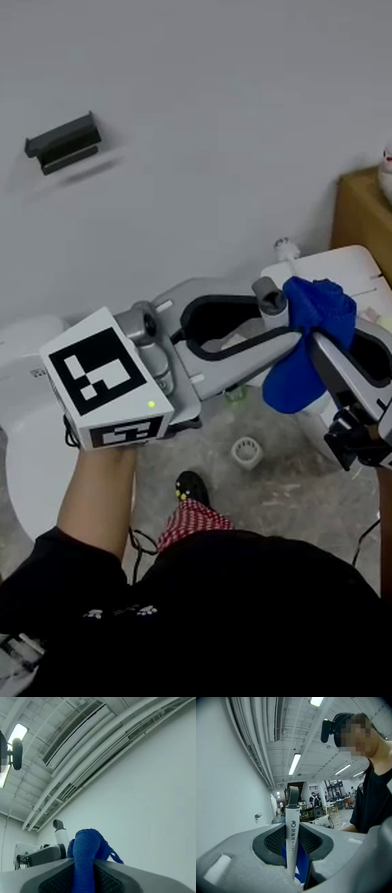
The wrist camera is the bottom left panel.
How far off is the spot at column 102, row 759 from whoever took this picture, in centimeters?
159.9 cm.
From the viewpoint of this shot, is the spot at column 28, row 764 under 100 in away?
Yes.
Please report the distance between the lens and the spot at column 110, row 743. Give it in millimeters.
1366 mm.
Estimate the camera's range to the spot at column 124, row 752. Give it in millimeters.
1560 mm.
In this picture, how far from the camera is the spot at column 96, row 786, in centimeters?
155.3 cm.
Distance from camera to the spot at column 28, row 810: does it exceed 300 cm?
No.
